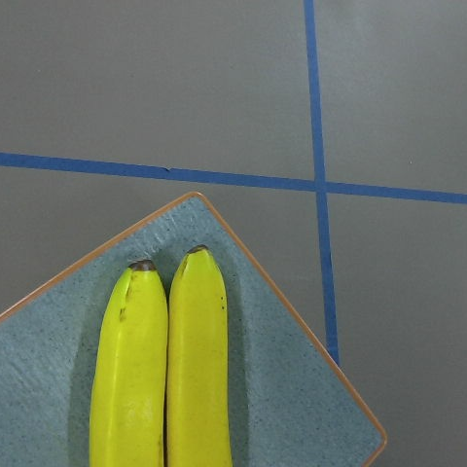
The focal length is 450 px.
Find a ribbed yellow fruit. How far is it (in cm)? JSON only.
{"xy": [129, 375], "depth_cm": 24.4}
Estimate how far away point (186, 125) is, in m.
0.377
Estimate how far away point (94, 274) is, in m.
0.273
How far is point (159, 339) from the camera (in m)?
0.253
